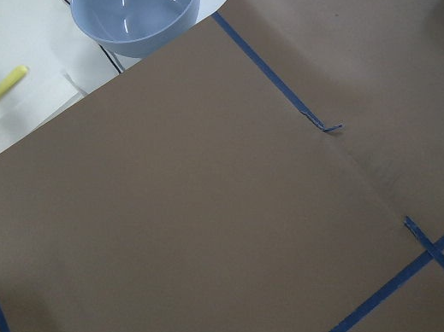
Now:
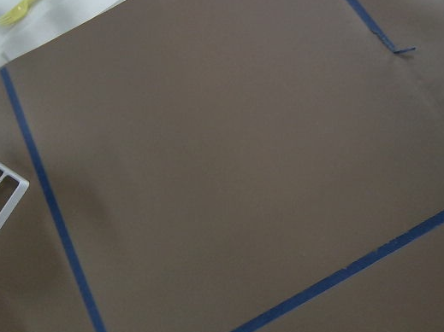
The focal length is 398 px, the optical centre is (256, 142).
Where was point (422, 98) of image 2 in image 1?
[353, 172]
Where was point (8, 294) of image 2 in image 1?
out of view
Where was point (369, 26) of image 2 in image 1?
[298, 107]
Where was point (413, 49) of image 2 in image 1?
[341, 125]
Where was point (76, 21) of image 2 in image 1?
[29, 126]
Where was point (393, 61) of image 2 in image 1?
[323, 140]
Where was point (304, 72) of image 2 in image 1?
[242, 158]
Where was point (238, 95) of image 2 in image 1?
[181, 188]
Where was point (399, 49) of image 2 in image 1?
[328, 128]
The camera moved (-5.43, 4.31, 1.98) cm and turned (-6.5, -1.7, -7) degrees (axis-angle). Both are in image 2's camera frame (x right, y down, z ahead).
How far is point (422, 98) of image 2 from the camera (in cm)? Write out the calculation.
Same point in image 1: (353, 172)
Lens distortion: small
Without the rotation = (353, 172) rotated by (6.5, 1.7, 7) degrees = (364, 139)
Disparity in x = 364 - 422 = -58 px
Pixels from centre = 364 - 256 = 108 px
Depth = (focal length * move right - pixels from centre * move ahead) / disparity = (398 * (-5.43) - 108 * 1.98) / (-58) = (-2161.14 - 213.84) / (-58) = -2374.98 / (-58) = 40.9 cm
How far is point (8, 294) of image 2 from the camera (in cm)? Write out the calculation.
Same point in image 1: out of view, so can't triangulate
Depth: about 40.1 cm
